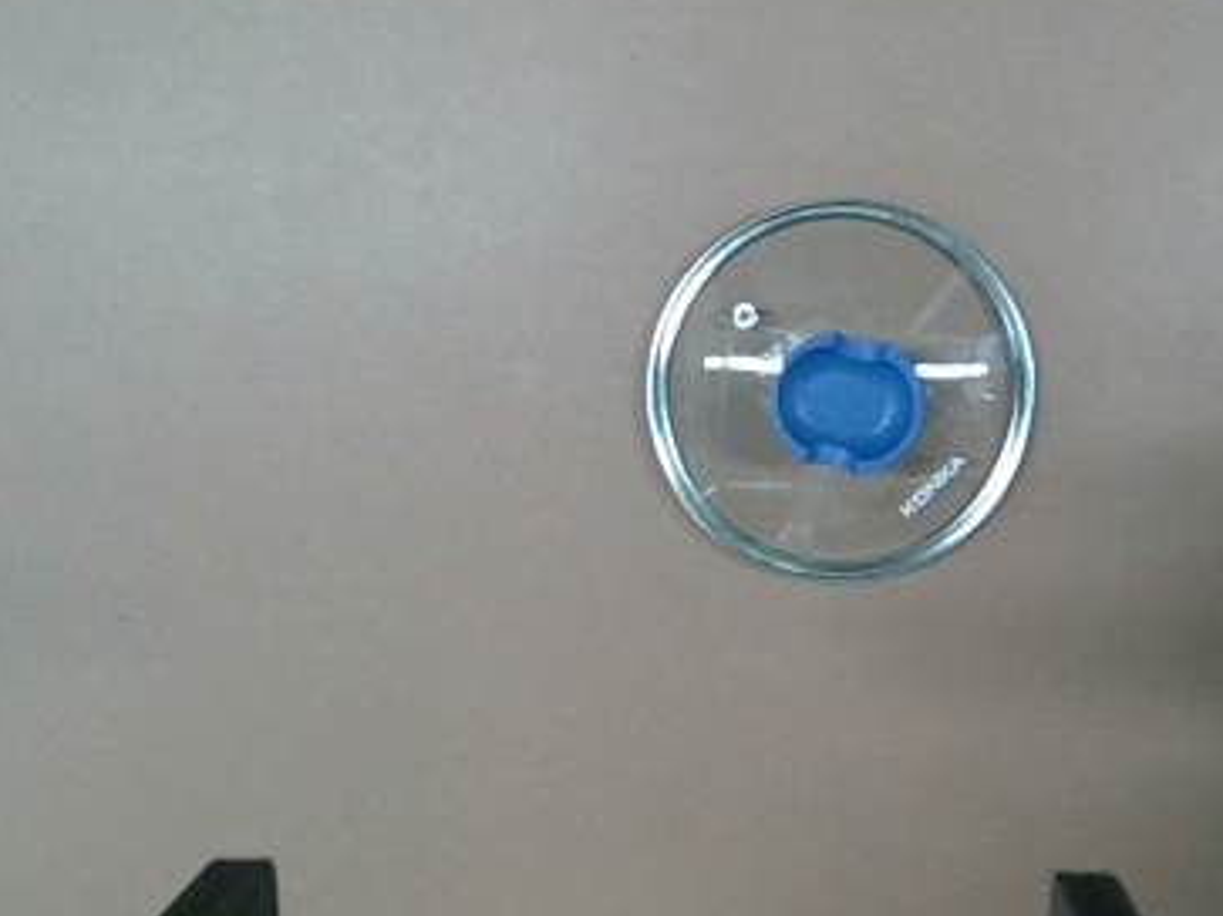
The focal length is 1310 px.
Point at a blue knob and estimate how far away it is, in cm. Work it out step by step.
Pixel: (847, 388)
Edge pixels: (775, 387), (920, 418)
Size in the image = √((920 − 775)² + (418 − 387)²) = 148 px
Real size ≈ 6.1 cm
Distance = focal length × real size / size in the image = 1310 × 6.1 / 148 = 54.0 cm
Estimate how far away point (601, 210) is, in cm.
58.9
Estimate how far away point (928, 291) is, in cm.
59.0
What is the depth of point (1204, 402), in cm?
59.3
